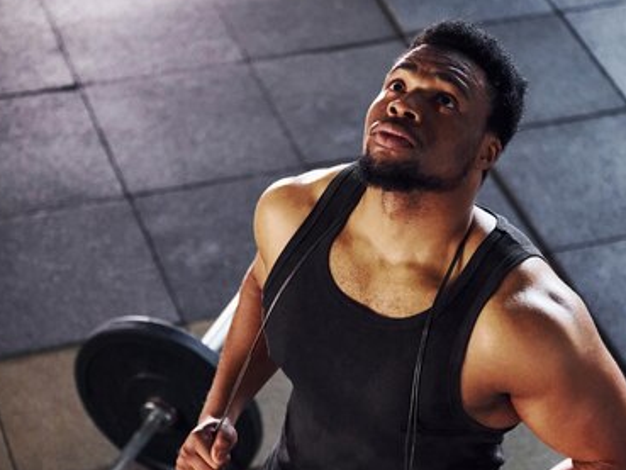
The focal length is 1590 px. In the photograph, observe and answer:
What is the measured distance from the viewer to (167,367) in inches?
135

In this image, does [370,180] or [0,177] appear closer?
[370,180]

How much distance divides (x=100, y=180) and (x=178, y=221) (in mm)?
285

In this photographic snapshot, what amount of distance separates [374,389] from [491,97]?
1.53 feet

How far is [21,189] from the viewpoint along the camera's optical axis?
4593 millimetres

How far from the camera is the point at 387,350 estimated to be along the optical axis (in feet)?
7.64

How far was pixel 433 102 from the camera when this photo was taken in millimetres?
2299

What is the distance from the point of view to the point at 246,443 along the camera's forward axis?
11.3 feet

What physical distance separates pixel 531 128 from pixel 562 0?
2.56 ft

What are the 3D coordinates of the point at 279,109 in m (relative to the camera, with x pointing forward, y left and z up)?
(4.98, 0.11, 0.39)

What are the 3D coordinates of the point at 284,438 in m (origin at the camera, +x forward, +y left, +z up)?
(2.65, 0.05, -0.34)

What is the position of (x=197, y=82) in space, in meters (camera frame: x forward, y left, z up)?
(5.04, 0.36, 0.48)

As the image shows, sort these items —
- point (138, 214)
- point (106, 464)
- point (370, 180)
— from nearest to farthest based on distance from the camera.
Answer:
point (370, 180), point (106, 464), point (138, 214)

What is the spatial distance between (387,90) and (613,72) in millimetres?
3107

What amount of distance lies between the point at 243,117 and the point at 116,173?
1.57ft

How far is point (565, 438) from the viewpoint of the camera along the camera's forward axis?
231 cm

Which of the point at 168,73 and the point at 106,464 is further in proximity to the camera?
the point at 168,73

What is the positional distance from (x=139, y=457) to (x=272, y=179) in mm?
1254

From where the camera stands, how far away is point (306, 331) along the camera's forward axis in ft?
7.92

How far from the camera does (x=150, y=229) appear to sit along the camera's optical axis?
4.50 m

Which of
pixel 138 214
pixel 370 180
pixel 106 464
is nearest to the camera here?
pixel 370 180

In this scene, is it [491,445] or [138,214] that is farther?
[138,214]

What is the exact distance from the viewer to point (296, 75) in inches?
202
